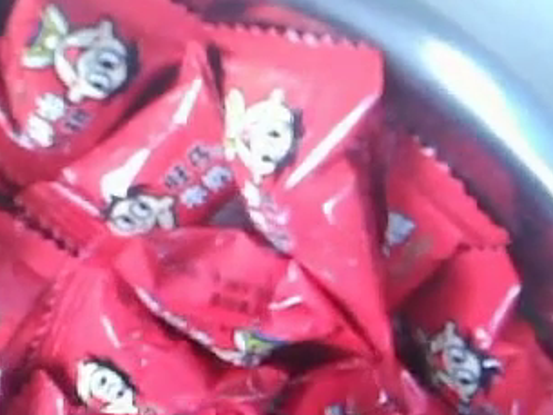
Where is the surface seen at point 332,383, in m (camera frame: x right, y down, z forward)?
(0.009, 0.027, 0.139)

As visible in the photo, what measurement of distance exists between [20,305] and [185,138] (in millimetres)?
36

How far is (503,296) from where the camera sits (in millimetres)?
132

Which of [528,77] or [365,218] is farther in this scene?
[528,77]

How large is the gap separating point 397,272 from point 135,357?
4.0 centimetres

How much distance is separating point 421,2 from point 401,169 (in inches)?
0.95

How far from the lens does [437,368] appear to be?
0.139 metres

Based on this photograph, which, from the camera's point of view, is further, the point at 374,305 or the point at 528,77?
the point at 528,77

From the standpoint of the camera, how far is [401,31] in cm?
11.3

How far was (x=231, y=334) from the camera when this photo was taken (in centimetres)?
13.0

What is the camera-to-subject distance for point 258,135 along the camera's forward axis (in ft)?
0.401

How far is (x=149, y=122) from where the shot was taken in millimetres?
129

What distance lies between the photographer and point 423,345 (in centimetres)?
13.9

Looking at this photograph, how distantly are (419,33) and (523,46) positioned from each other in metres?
0.045

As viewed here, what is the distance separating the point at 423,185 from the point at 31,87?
57mm

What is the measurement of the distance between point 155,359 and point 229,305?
0.54 inches

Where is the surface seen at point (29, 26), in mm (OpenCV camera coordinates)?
(-34, -25, 121)

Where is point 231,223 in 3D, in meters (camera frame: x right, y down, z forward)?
(-0.007, 0.002, 0.133)

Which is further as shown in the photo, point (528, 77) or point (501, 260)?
point (528, 77)

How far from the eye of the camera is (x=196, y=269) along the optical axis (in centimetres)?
13.0

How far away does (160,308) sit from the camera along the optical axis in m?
0.129
